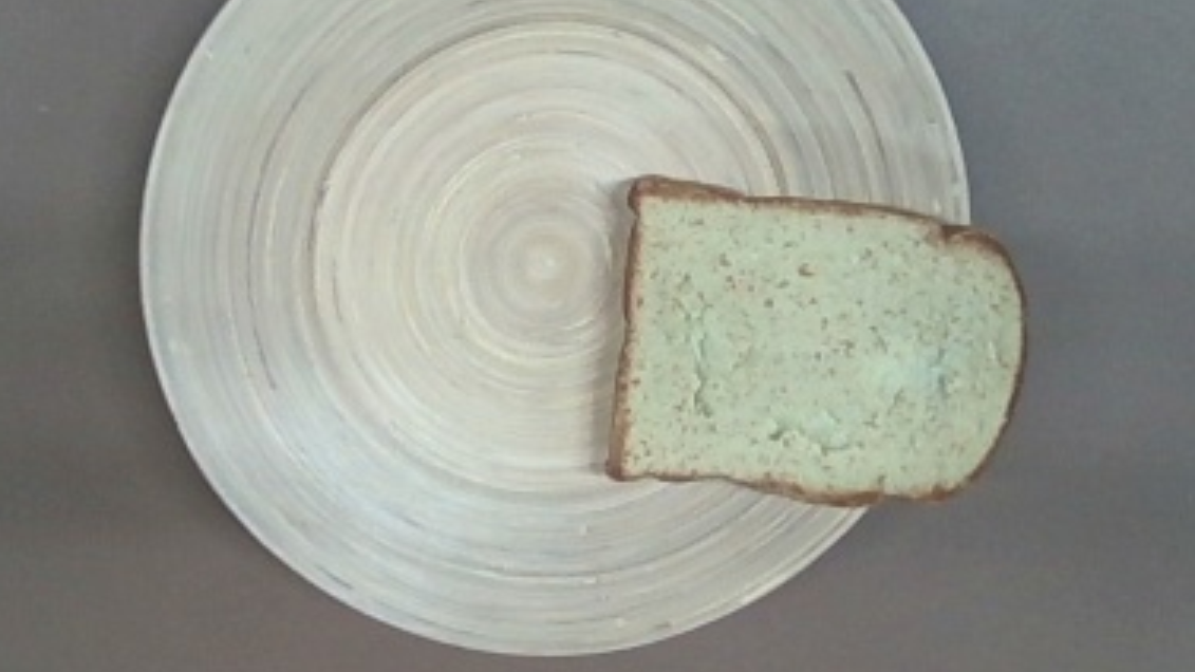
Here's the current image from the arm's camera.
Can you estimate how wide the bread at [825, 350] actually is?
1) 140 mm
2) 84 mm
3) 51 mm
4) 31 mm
1) 140 mm

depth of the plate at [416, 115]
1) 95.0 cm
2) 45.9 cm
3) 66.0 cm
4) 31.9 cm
2) 45.9 cm

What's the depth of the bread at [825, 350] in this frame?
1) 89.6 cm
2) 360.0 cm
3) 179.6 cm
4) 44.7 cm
4) 44.7 cm

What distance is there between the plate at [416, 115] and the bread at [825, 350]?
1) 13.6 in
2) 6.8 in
2) 6.8 in

